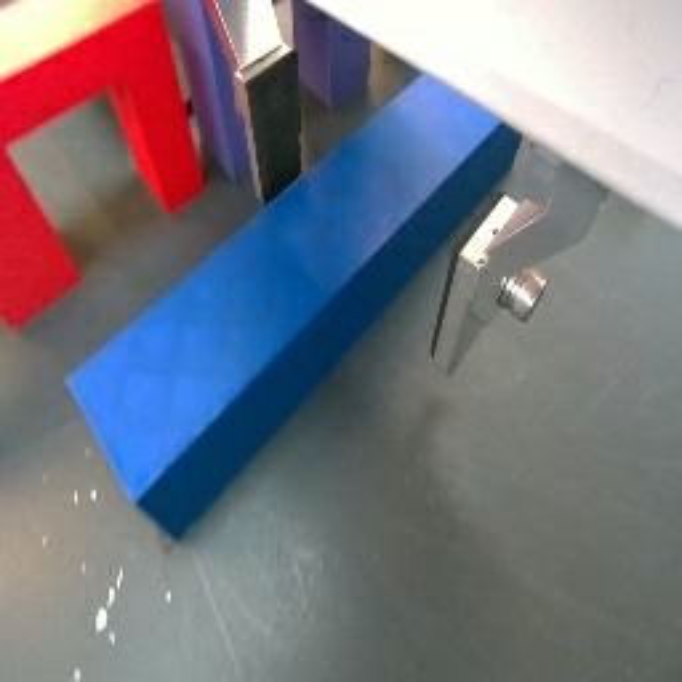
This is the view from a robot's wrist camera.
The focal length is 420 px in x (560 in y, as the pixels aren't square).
Is the gap between the camera and the bar seen at (x=294, y=323) smaller than 90 millimetres?

No.

What is the direct line distance between pixel (x=576, y=472) and pixel (x=432, y=462), in millimeters? Roughly is fine.

51

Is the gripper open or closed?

Open

Judging from the image, how far is pixel (x=635, y=374) from pixel (x=584, y=254), in millimeters? Roughly is fine.

46

The bar seen at (x=294, y=323) to pixel (x=376, y=59), how far, in millimeters? Roughly is fine.

172

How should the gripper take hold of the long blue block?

Grip it across its narrow width

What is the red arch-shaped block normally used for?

It is normally used as a toy building block for stacking and making structures.

